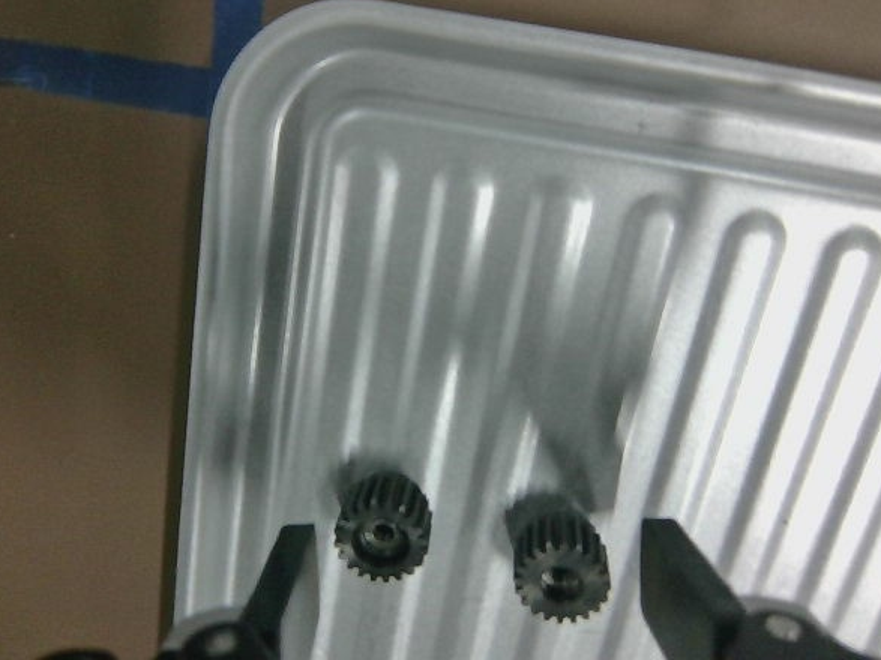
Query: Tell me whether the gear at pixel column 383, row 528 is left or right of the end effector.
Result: Left!
